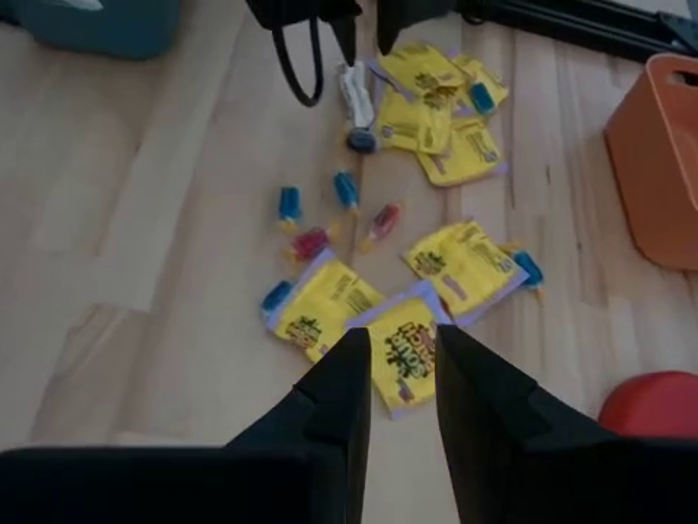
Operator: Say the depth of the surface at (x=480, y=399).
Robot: Close to 7.1 cm.
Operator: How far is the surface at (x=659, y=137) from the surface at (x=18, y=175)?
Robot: Close to 52.7 cm.
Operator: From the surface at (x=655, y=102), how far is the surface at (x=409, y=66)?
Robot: Best guess: 22.5 cm.
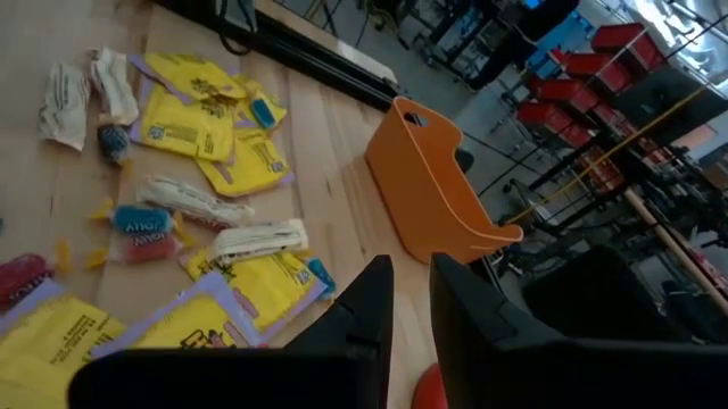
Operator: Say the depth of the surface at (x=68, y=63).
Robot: Close to 28.1 cm.
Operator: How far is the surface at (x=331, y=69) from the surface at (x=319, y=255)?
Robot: Close to 32.2 cm.
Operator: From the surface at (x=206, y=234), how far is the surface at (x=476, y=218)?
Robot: Best guess: 33.2 cm.
